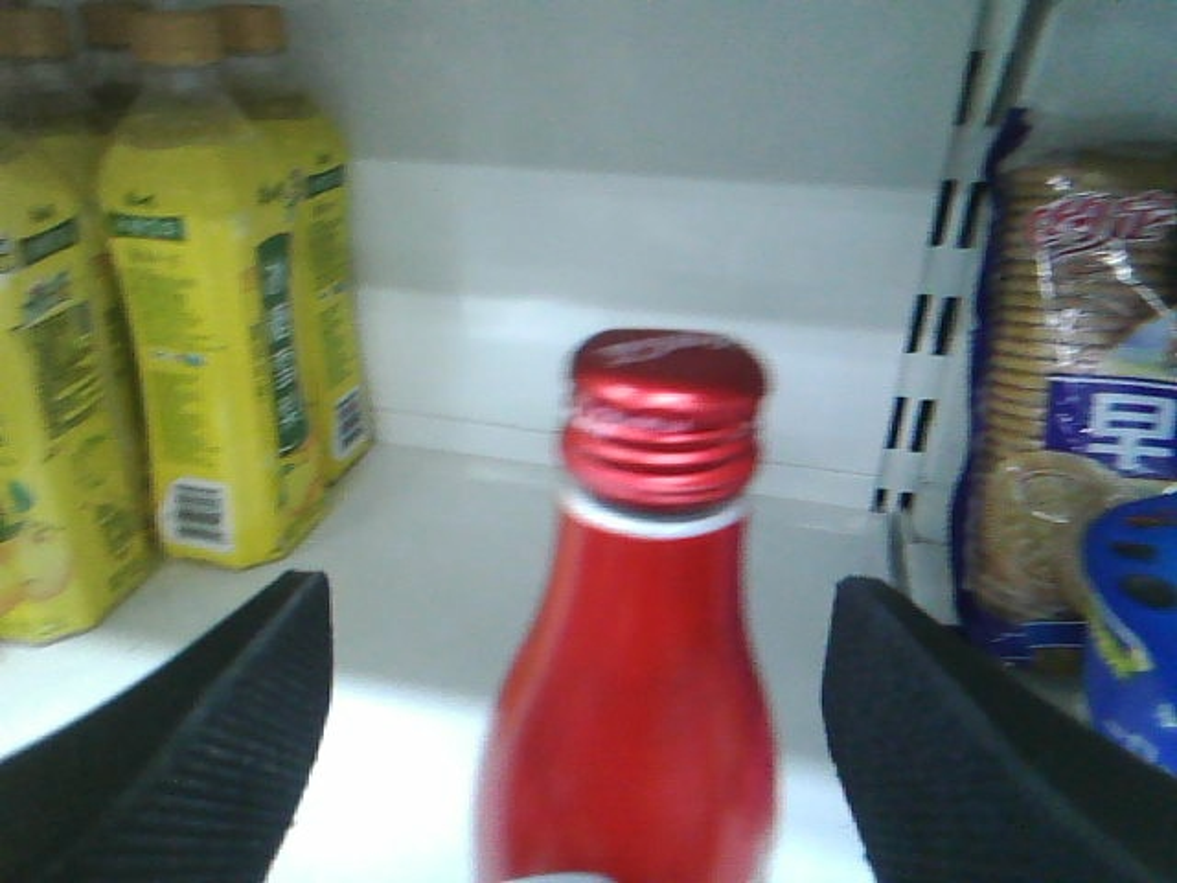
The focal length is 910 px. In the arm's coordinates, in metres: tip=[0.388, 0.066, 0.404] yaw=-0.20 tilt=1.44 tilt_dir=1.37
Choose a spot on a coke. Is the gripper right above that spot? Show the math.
Coke: at (635, 628)
Where the gripper would land: (588, 717)
Offset right in the picture ≈ 0.006 m
Offset up in the picture ≈ 0.004 m
Picture right, in the arm's axes = (cos(yaw), sin(yaw)) = (cos(-0.20), sin(-0.20)) = (0.980, -0.199)
Picture up, in the arm's axes = (-sin(yaw), cos(yaw)) = (0.199, 0.980)
Move = offset right × picture right + offset up × picture up = 0.006 × (0.980, -0.199) + 0.004 × (0.199, 0.980) = (0.007, 0.003) m
Target = tip + move = (0.388, 0.066) + (0.007, 0.003) = (0.395, 0.069) m
Length of the move = √(0.007² + 0.003²) = 0.008 m
Lined up (within 0.02 m)? 0.008 < 0.02, so yes
